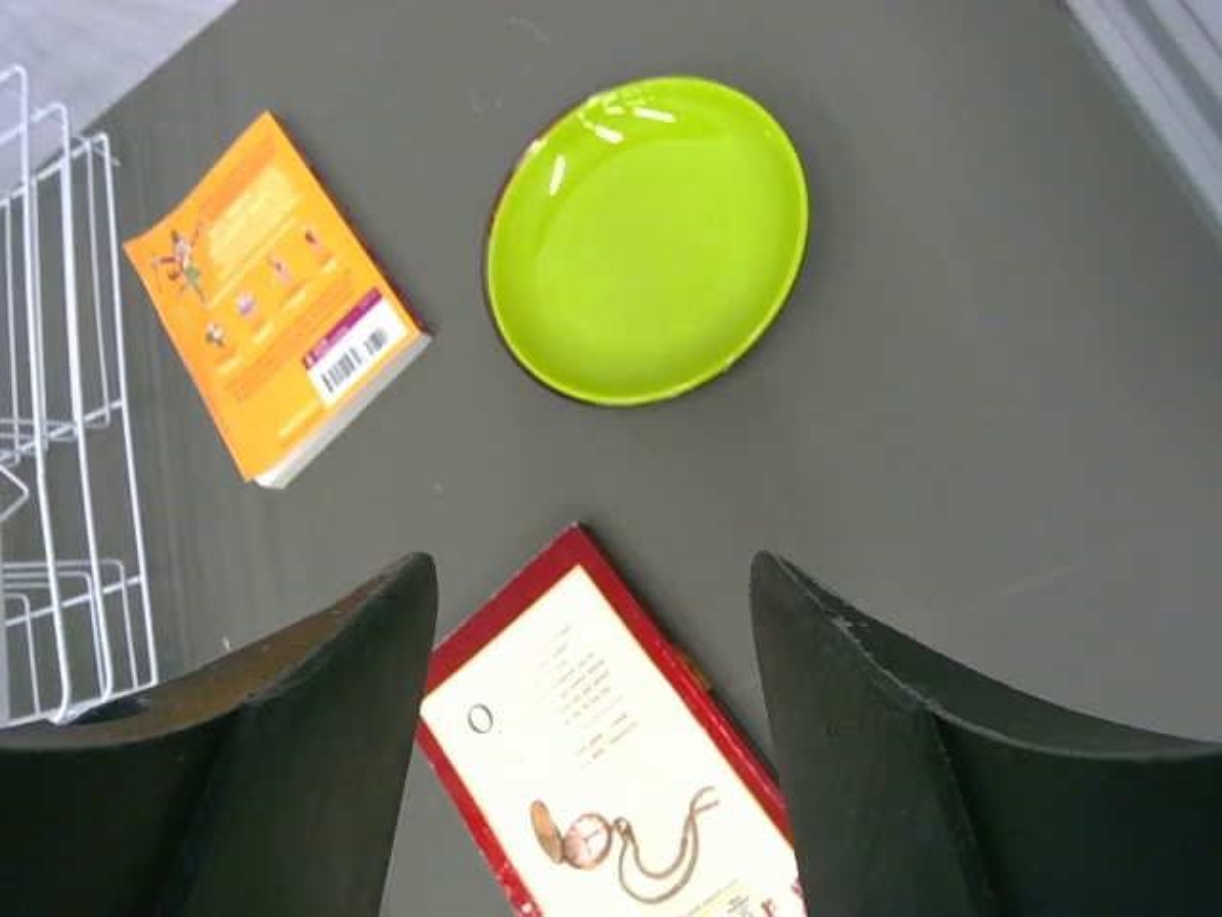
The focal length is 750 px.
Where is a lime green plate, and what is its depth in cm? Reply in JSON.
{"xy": [650, 234], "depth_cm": 34.7}
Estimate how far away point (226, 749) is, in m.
0.065
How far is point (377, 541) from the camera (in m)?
0.401
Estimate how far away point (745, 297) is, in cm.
32.4
